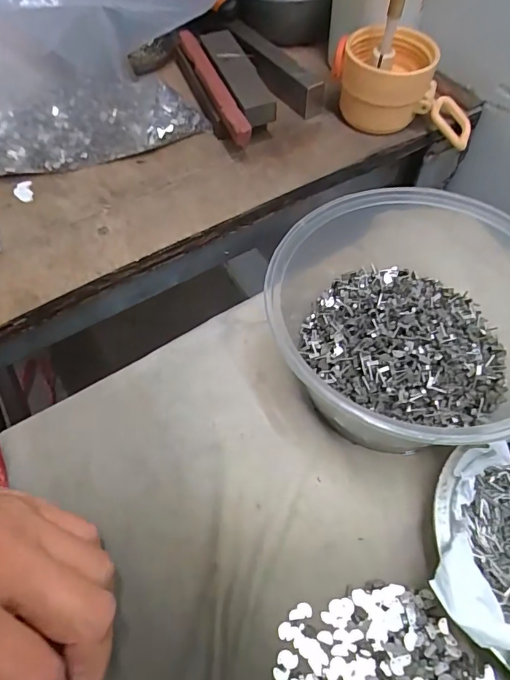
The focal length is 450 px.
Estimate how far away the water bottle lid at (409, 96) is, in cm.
32.6
